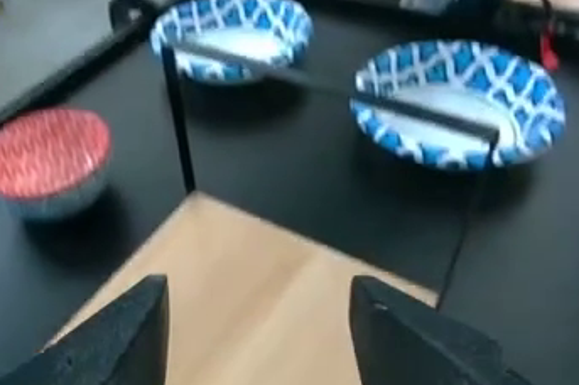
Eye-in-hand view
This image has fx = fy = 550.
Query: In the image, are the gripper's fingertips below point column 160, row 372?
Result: No.
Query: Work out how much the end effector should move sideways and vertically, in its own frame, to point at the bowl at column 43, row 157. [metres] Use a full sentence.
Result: To line the gripper up with the bowl at column 43, row 157 in its own frame, it should move 0.172 metres to the left and 0.082 metres down.
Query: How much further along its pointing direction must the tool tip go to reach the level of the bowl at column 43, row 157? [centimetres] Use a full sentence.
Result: Ignoring sideways offset, the bowl at column 43, row 157 is ahead of the fingertips along the approach axis by 40.7 centimetres.
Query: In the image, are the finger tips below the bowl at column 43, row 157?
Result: Yes.
